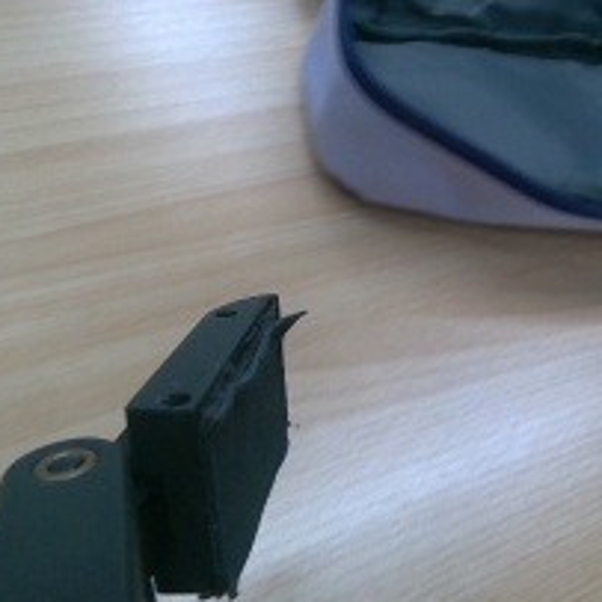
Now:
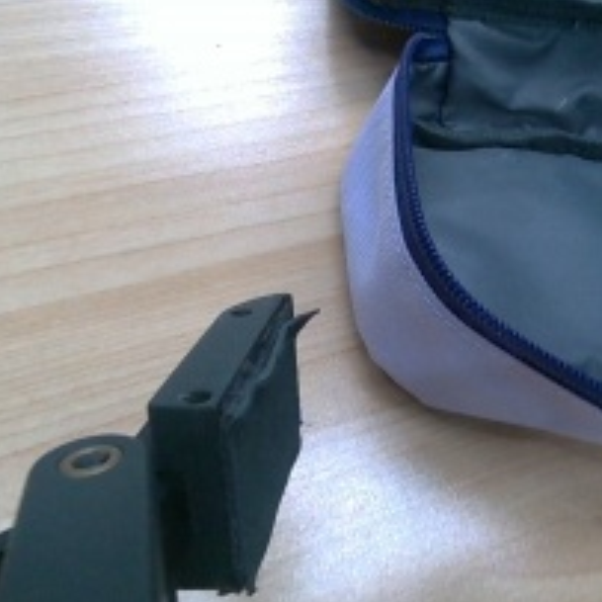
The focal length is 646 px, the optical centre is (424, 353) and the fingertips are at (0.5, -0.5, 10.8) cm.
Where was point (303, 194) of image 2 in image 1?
[267, 78]
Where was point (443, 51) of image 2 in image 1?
out of view
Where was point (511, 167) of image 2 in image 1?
[439, 58]
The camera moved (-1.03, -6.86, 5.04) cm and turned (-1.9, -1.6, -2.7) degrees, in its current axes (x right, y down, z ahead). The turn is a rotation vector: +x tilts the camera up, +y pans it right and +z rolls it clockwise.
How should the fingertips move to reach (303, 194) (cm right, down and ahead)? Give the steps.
In image 1: (267, 78)
Lens distortion: small
With the camera's turn undone = (267, 78) rotated by (1.9, 1.6, 2.7) degrees = (297, 47)
Parallax in y = 47 − 194 = -147 px
Pixels from centre = 47 − 353 = -306 px
Depth = (focal length × move down − pixels from centre × move ahead) / parallax = (646 × (-6.86) − (-306) × 5.04) / (-147) = (-4431.56 − (-1542.24)) / (-147) = -2889.32 / (-147) = 19.7 cm
Right of the camera = (x − centre x) × depth / focal length = (303 − 424) × 19.7 / 646 = -3.7 cm
Down from the camera = (y − centre y) × depth / focal length = (194 − 353) × 19.7 / 646 = -4.8 cm
From the fingertips = (right, down, depth) − fingertips = (-3.7, -4.8, 19.7) − (0.5, -0.5, 10.8) = (-4.2, -4.3, 8.9) cm
Between the fingers? no
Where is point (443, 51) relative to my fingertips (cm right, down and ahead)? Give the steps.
In image 1: out of view, so can't triangulate
Estimated depth ≈ 19.7 cm
Right of the camera = (x − centre x) × depth / focal length = (443 − 424) × 19.7 / 646 = 0.6 cm
Down from the camera = (y − centre y) × depth / focal length = (51 − 353) × 19.7 / 646 = -9.2 cm
From the fingertips = (right, down, depth) − fingertips = (0.6, -9.2, 19.7) − (0.5, -0.5, 10.8) = (0.1, -8.7, 8.9) cm
Between the fingers? no
